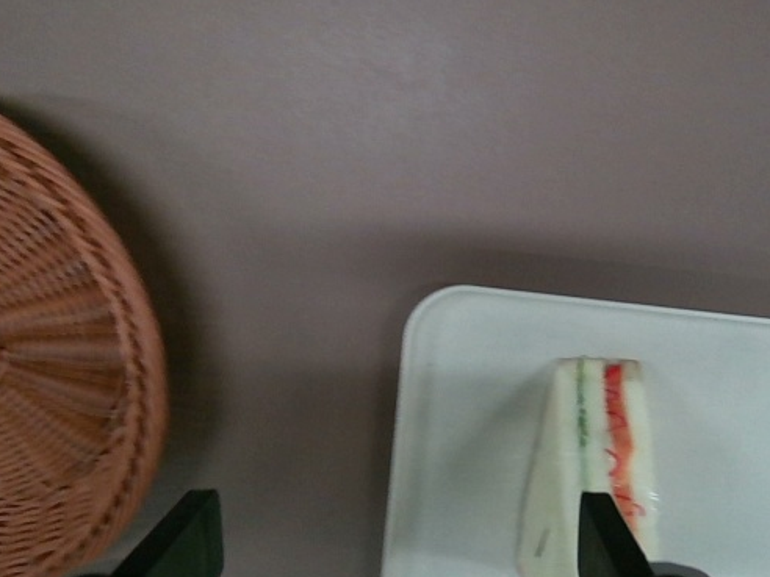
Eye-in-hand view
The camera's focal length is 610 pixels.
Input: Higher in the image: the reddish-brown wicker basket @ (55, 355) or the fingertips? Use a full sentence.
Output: In the image, the reddish-brown wicker basket @ (55, 355) appears higher than the fingertips.
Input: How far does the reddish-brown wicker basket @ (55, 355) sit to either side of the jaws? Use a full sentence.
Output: The arm's lateral step to align the jaws with the reddish-brown wicker basket is 21.2 cm left.
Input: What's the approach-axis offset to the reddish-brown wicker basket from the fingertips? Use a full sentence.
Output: Only counting the approach direction, the reddish-brown wicker basket is forward of the fingertip plane by 18.3 cm.
